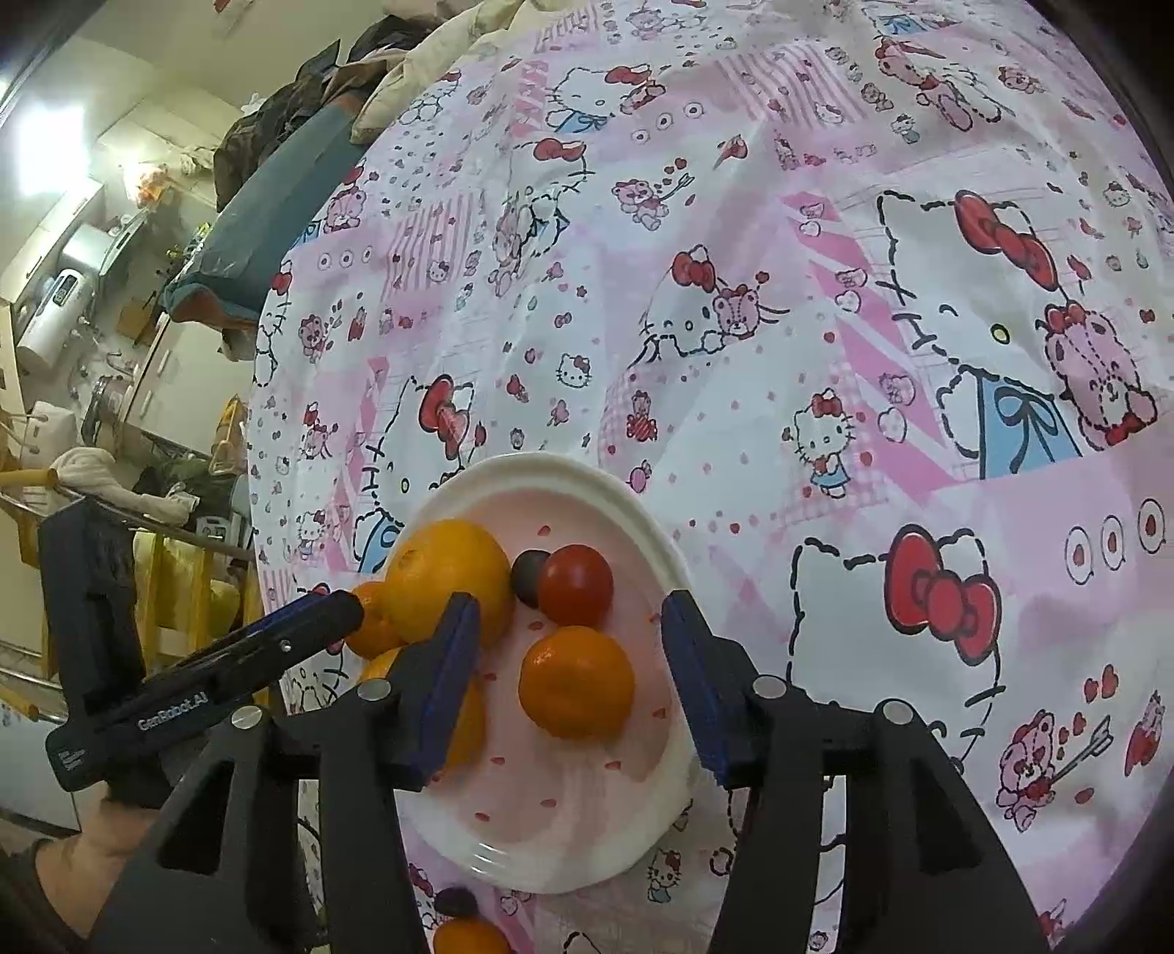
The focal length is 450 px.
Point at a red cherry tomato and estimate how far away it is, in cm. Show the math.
Position in the image: (577, 584)
Edges: (538, 584), (613, 586)
Size in the image = sqrt((613 - 538)^2 + (586 - 584)^2) = 75 px
Real size ≈ 3.0 cm
Depth = focal length * real size / size in the image = 450 * 3.0 / 75 = 18.0 cm
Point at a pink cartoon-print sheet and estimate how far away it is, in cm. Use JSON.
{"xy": [833, 276], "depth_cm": 15.2}
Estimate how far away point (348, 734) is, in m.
0.064
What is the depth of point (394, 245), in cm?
34.4
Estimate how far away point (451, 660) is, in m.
0.094
